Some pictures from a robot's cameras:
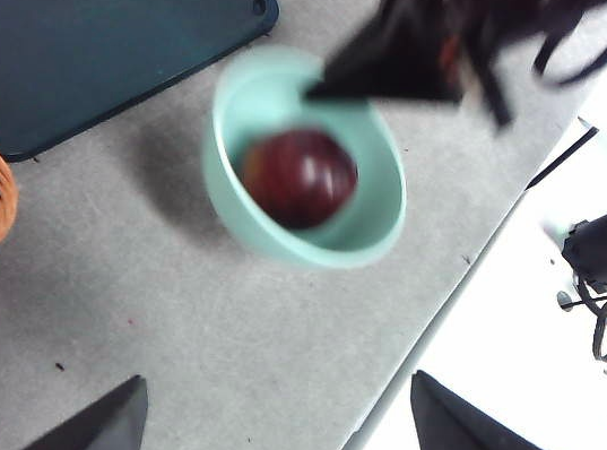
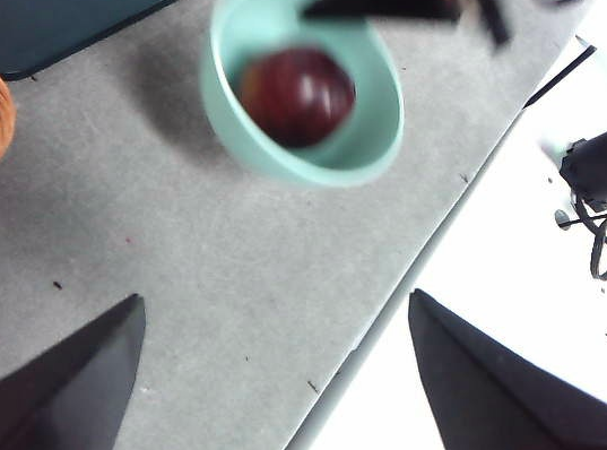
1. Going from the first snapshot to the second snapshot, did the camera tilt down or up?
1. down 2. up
1.
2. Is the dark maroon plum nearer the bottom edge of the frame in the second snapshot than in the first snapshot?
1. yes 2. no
2.
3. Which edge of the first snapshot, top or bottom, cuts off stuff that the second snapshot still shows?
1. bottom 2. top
1.
